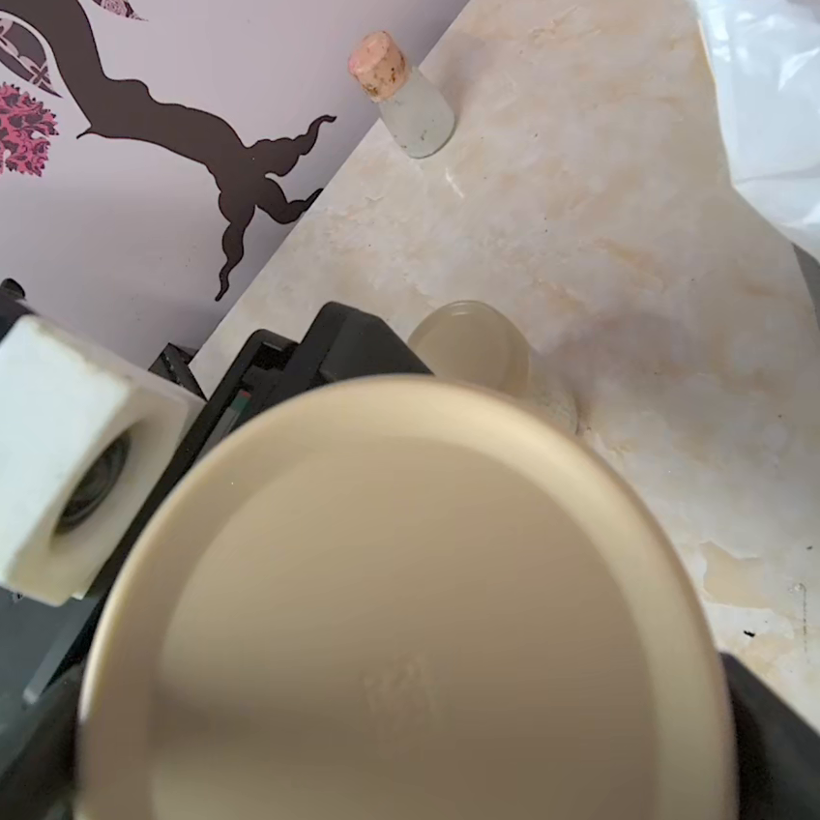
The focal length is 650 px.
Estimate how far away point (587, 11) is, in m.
0.628
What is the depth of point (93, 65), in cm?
62.8
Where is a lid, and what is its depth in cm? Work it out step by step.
Position in the image: (408, 692)
Opposite edges: (91, 654), (716, 654)
Span in the image = 716 - 91 = 625 px
Physical span ≈ 7.8 cm
Distance = focal length · physical span / span in the image = 650 · 7.8 / 625 = 8.1 cm
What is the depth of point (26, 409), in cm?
9.6
